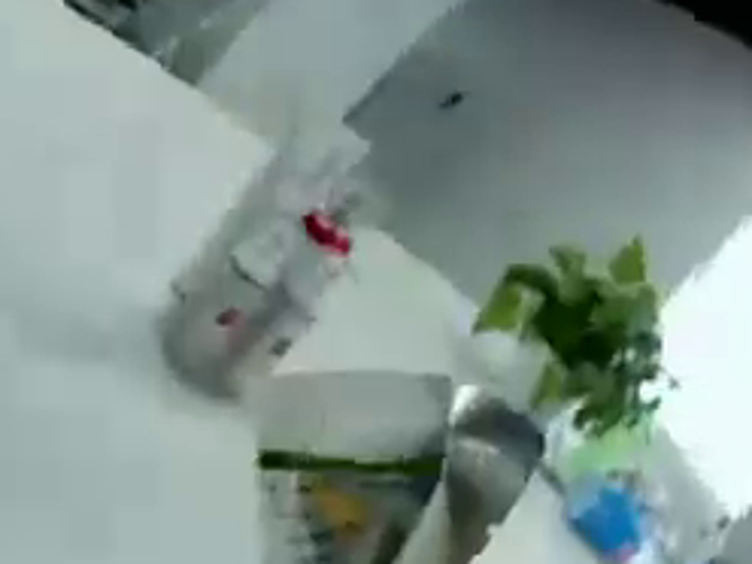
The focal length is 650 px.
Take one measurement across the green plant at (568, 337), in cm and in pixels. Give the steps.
Physical size ~ 35.2 cm
Edges: (561, 246), (575, 422)
Size in the image = sqrt((575 - 561)**2 + (422 - 246)**2) = 177 px
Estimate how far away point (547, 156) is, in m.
3.033
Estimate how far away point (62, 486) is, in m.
0.261
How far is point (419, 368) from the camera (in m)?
0.902
